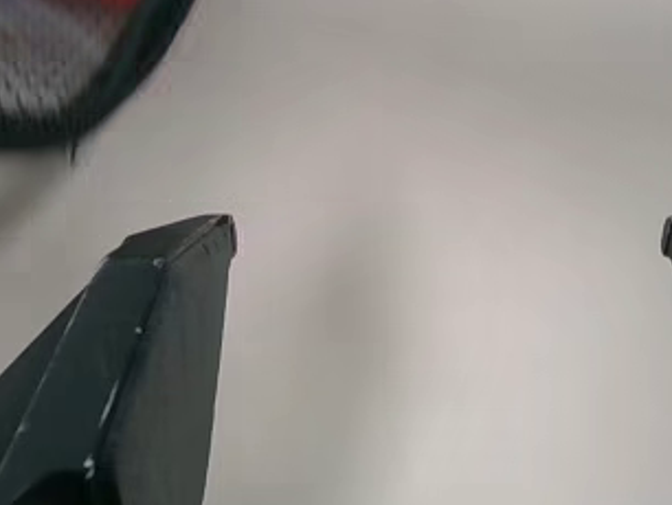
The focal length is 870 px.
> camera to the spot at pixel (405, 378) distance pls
It's about 16.9 centimetres away.
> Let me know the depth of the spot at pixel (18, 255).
About 17.4 centimetres.
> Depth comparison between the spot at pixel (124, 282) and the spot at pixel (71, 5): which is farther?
I'd go with the spot at pixel (71, 5).
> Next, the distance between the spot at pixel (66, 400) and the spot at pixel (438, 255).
Approximately 12.4 centimetres.
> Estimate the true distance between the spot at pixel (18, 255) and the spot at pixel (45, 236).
Around 0.6 centimetres.
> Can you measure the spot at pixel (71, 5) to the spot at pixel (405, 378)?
Approximately 11.1 centimetres.
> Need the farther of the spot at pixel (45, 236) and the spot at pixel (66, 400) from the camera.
The spot at pixel (45, 236) is more distant.
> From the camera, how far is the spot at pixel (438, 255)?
18.3 centimetres or so.
